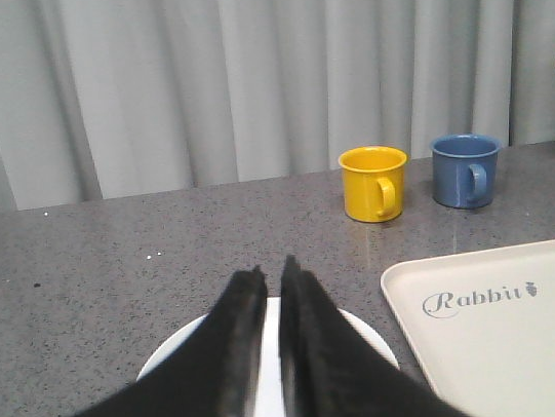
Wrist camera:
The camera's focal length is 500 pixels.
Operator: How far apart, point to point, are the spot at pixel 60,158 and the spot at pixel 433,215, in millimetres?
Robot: About 504 millimetres.
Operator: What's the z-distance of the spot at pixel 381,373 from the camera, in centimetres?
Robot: About 7.7 centimetres.
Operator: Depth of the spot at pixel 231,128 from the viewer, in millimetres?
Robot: About 722 millimetres.
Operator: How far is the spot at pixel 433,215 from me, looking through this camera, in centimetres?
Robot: About 58.8 centimetres.
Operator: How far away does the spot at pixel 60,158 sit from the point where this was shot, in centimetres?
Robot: About 70.2 centimetres.
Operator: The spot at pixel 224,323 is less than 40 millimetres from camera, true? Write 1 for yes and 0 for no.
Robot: 0
